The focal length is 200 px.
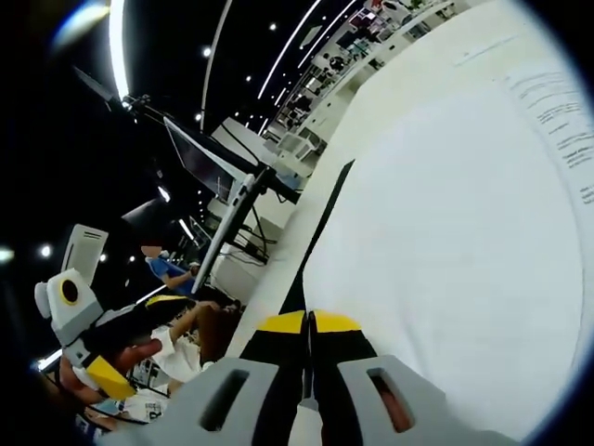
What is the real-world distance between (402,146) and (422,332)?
8.16 inches

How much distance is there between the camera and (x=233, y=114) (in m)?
4.421

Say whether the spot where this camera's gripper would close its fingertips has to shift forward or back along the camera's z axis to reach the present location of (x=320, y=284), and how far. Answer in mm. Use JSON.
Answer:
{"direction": "forward", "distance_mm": 76}

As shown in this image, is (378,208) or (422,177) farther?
(378,208)

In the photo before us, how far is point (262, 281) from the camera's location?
39.3cm

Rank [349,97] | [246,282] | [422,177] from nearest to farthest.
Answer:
[422,177] < [246,282] < [349,97]

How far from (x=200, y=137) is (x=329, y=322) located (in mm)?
422

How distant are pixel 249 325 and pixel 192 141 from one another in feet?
1.228

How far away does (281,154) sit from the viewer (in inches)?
130.49

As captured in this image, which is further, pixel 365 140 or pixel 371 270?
pixel 365 140

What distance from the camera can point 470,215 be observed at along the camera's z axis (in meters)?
0.090

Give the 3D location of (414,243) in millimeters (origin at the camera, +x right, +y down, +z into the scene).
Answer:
(80, 12, 126)

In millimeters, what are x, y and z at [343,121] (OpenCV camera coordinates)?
(136, -366, 596)

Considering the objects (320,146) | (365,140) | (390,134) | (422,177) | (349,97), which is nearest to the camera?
(422,177)

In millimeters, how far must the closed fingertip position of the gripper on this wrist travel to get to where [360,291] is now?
49

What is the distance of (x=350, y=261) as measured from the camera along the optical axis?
0.601ft

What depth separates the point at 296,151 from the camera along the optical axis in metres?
3.122

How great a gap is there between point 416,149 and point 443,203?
0.301 ft

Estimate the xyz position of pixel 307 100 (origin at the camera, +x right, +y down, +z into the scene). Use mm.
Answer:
(84, -3081, 4065)

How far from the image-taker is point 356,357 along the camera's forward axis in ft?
0.209

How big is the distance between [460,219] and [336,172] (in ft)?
0.962

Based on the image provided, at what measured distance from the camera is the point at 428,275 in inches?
3.98

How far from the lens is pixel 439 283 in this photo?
0.090 metres

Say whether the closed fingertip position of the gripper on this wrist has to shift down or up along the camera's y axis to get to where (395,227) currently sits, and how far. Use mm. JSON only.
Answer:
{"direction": "up", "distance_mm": 62}

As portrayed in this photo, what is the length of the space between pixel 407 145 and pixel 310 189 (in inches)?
11.27

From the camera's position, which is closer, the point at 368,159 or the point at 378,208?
the point at 378,208

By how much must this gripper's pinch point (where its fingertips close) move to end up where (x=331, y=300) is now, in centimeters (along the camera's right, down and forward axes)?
(2.1, 0.5, 4.6)
